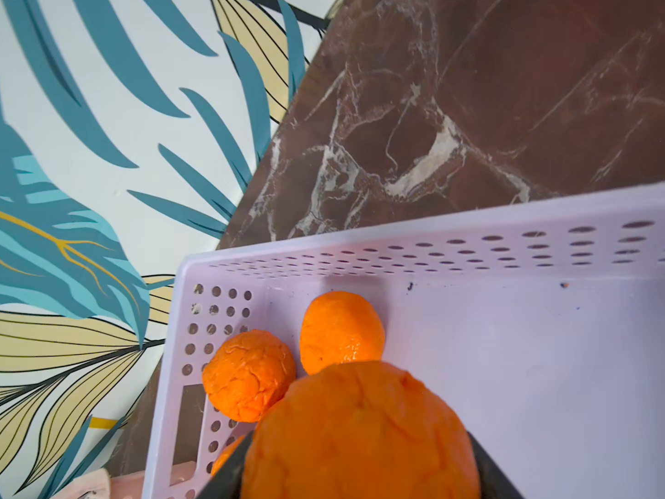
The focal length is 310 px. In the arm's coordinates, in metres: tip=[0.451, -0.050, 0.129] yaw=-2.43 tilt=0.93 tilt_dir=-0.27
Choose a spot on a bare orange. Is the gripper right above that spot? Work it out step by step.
Bare orange: at (250, 373)
Spot straight below the gripper: (470, 405)
Offset right in the image ≈ -0.136 m
Offset up in the image ≈ 0.014 m
Image right, in the arm's axes = (cos(yaw), sin(yaw)) = (cos(-2.43), sin(-2.43)) = (-0.757, -0.653)
Image up, in the arm's axes = (-sin(yaw), cos(yaw)) = (0.653, -0.757)
Move = offset right * image right + offset up * image up = -0.136 * (-0.757, -0.653) + 0.014 * (0.653, -0.757) = (0.112, 0.078) m
Target = tip + move = (0.451, -0.050) + (0.112, 0.078) = (0.563, 0.028) m
Length of the move = sqrt(0.112^2 + 0.078^2) = 0.136 m
Lined up (within 0.02 m)? 0.136 >= 0.02, so no
